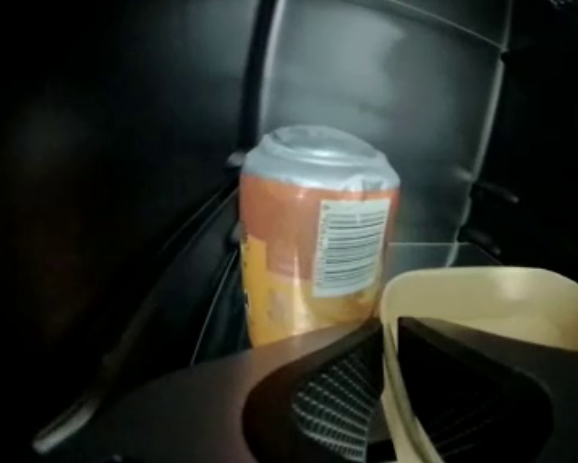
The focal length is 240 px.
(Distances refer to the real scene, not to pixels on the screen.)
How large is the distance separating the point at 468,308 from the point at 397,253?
0.172 m

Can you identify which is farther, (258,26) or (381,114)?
(381,114)

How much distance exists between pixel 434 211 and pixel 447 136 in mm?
103

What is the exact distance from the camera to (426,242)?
305 millimetres

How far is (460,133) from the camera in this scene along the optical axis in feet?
0.770

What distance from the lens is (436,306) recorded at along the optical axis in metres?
0.132

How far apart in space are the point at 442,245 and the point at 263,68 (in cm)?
32.2

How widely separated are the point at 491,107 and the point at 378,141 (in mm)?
166

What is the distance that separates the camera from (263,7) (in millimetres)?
190

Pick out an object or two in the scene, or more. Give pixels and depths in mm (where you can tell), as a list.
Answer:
- orange can (314, 248)
- cream plastic container (510, 306): 118 mm

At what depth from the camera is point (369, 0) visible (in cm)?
18.4

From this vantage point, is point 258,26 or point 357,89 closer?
point 258,26

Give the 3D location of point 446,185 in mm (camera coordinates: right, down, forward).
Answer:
(200, -59, 267)

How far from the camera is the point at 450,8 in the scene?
169 millimetres

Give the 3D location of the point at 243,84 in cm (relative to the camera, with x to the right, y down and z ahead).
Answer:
(-5.0, -13.3, 21.6)

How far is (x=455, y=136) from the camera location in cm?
23.8

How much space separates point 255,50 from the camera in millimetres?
211
